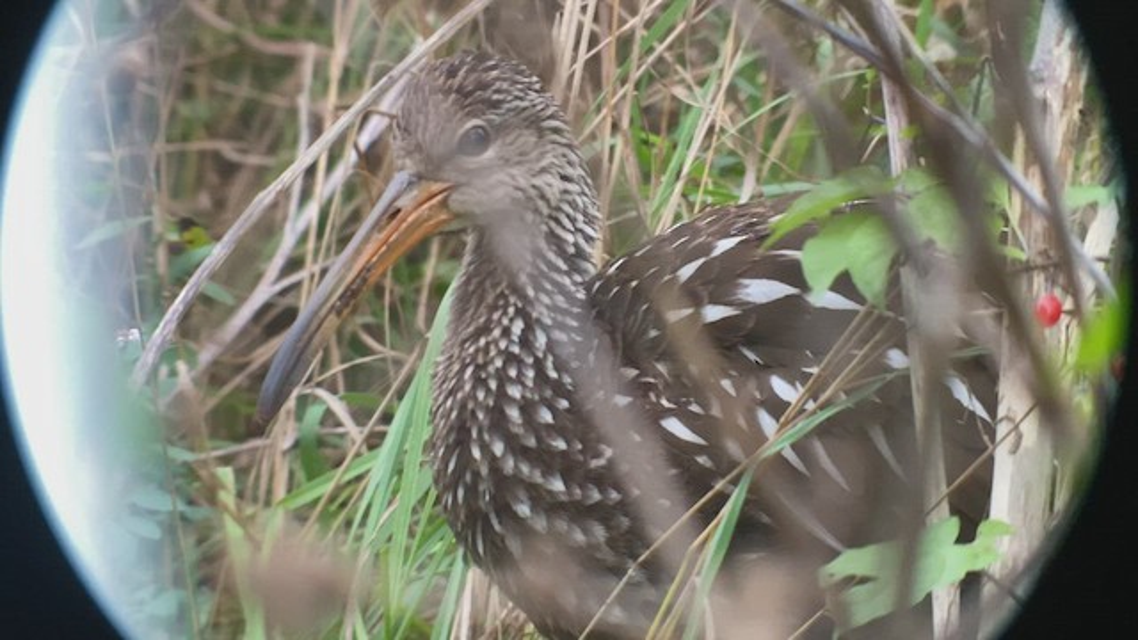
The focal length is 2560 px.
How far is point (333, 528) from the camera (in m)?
1.080
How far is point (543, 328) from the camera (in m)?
1.044
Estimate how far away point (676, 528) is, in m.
0.972
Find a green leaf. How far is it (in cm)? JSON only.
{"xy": [889, 566], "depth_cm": 86.4}
